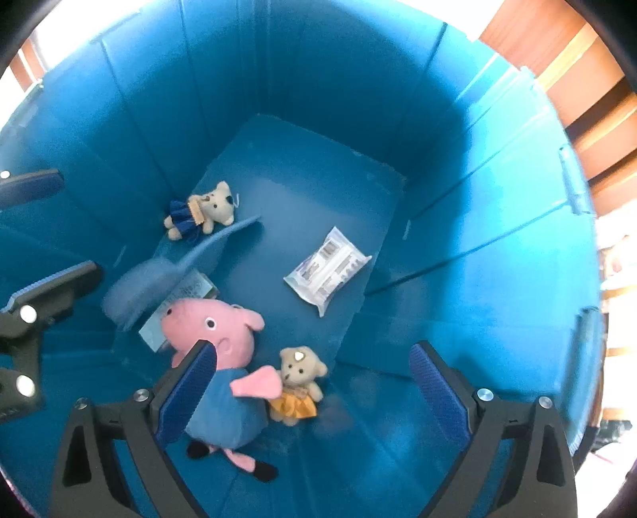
point (206, 449) to the blue shirt near (231, 410) dist: 7.4cm
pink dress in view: nope
distance from point (293, 407) to the yellow dress near (296, 404): 0.5cm
distance camera to the blue dress near (203, 210): 30.1cm
